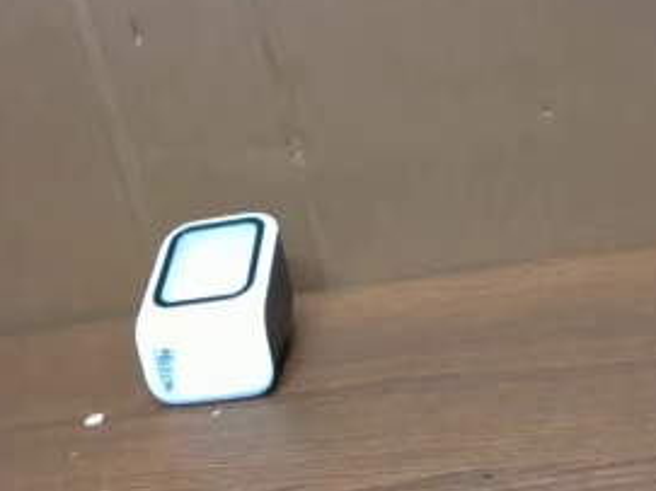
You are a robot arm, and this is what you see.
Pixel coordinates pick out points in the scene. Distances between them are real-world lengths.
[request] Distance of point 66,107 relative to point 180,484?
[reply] around 34.9 cm
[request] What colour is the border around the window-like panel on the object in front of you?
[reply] Black
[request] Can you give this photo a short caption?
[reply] Small boxy device by a brown wall
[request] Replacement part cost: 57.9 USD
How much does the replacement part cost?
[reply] The replacement part costs 57.9 USD.
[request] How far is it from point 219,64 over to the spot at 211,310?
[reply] around 21.1 cm
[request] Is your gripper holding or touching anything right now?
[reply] No, I can't see my gripper holding or touching anything in this view.
